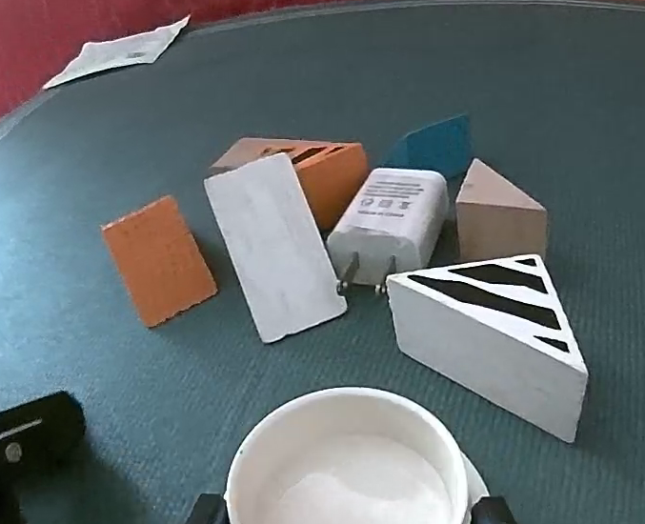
- Compare the spot at x=546, y=115 with the spot at x=504, y=483: which one is closer to the camera?
- The spot at x=504, y=483.
- The spot at x=98, y=36 further away than the spot at x=199, y=117?
- Yes.
- Is the spot at x=51, y=230 nearer the camera than the spot at x=439, y=185 is?
- No.
- What's the length of the vector from the spot at x=504, y=483 to the spot at x=51, y=230?
- 25 cm.
- Estimate the true distance between the spot at x=98, y=36 and the spot at x=199, y=117.
- 39 cm.
